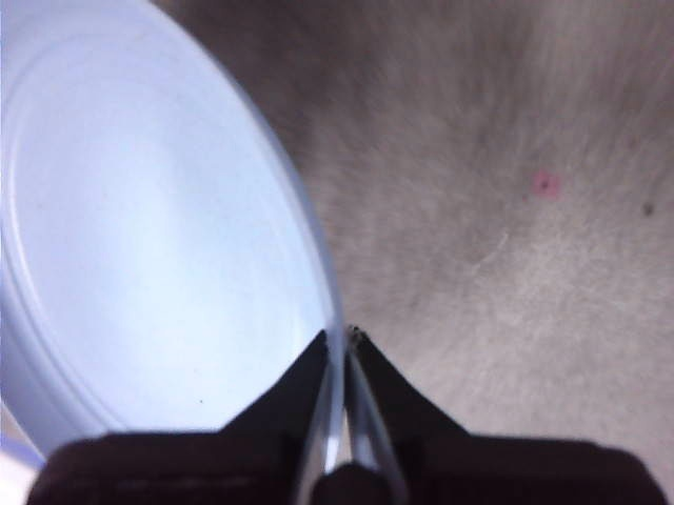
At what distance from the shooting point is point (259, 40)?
22.5 cm

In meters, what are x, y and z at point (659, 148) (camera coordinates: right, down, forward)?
(0.116, -0.038, 0.175)

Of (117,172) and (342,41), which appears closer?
(117,172)

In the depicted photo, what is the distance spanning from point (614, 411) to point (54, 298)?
0.804 feet

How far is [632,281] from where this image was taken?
0.188 metres

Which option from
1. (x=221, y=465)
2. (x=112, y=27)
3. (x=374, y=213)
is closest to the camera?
(x=221, y=465)

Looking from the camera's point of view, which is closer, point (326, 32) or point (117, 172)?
point (117, 172)

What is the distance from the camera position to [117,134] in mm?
164

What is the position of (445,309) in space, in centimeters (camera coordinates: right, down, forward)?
(4.6, 2.7, 21.9)

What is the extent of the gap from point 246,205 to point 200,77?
40mm

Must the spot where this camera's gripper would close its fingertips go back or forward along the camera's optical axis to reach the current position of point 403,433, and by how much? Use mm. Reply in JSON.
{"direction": "back", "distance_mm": 54}

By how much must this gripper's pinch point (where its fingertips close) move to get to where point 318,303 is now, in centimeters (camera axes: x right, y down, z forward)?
(-0.8, -0.9, 1.4)

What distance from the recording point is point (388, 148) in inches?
8.39

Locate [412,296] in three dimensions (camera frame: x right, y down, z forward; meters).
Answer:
(0.032, 0.021, 0.224)

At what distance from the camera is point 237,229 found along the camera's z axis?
0.156 metres

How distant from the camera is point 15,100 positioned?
174mm

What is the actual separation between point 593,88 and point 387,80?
0.081 m

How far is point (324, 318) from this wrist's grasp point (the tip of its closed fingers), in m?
0.011

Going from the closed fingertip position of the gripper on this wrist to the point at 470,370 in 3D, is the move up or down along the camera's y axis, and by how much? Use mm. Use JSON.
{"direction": "down", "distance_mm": 30}

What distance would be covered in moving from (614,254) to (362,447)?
143mm

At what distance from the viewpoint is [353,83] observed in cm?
21.3

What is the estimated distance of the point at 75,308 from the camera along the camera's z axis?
205mm

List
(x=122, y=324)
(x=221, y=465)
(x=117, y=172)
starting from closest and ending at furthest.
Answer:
(x=221, y=465) → (x=117, y=172) → (x=122, y=324)

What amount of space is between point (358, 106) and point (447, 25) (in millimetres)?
49

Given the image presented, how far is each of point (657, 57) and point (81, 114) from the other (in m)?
0.204

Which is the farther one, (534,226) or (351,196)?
(351,196)

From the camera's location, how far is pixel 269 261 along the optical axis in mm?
154
